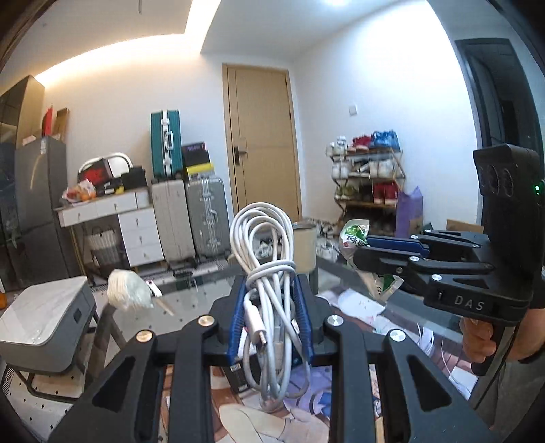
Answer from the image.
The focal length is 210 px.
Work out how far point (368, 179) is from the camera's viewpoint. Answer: Approx. 1.57 m
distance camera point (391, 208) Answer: Approx. 1.39 m
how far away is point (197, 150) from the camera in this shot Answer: Approx. 1.78 m
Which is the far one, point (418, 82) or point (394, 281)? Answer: Point (418, 82)
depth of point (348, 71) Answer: Approx. 1.59 m
